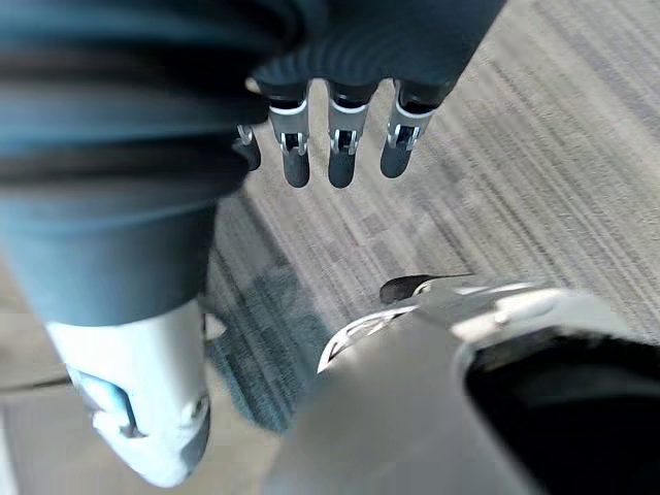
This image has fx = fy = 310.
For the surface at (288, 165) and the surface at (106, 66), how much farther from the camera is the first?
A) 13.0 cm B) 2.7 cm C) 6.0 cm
A)

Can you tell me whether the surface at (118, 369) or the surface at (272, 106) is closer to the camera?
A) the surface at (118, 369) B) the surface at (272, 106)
A)

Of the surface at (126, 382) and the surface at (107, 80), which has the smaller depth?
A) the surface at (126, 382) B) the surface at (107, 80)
B)

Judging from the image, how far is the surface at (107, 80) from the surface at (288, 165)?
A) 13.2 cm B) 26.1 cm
A)

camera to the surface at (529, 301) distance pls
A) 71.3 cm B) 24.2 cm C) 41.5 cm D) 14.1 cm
D)

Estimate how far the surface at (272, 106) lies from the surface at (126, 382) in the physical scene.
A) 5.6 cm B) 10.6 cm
B)

